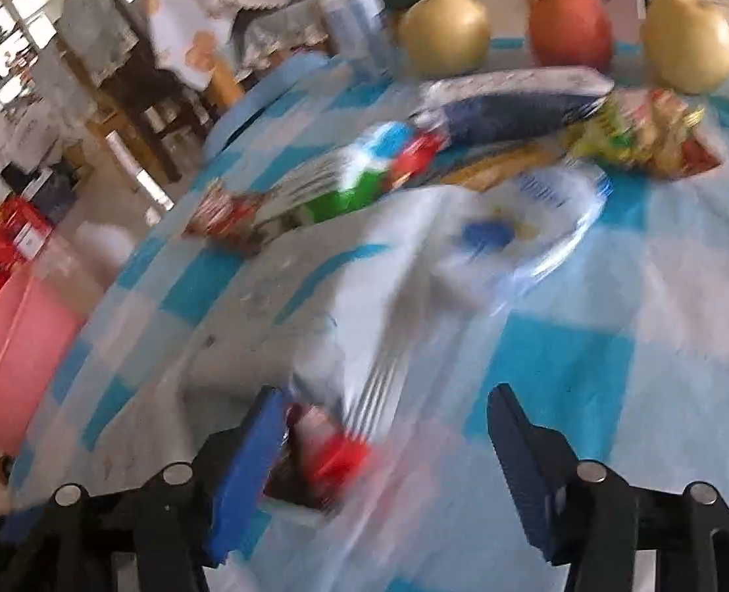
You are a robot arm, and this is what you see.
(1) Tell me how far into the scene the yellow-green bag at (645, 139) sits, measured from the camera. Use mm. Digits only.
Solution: 156
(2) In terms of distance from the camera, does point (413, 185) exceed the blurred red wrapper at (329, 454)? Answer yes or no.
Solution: yes
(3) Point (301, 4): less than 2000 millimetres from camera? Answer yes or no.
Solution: yes
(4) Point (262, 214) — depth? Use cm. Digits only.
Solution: 23.2
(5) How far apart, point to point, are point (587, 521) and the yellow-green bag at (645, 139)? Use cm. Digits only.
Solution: 18.4
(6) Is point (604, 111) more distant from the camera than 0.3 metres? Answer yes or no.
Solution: no
